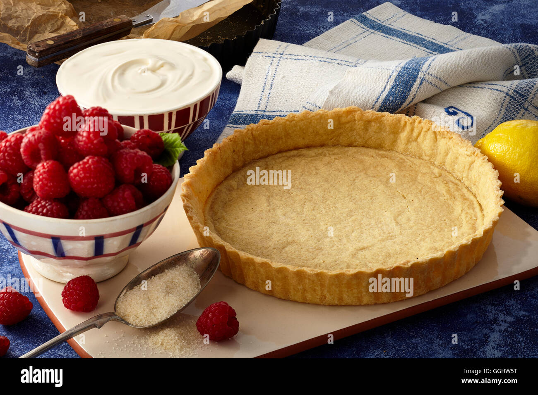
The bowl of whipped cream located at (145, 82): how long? 11.4 cm
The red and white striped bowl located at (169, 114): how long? 10.5 cm
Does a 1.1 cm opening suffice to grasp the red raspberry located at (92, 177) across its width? No
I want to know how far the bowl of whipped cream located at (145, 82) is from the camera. 59.9 cm
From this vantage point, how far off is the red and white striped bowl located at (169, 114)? 57.9 cm
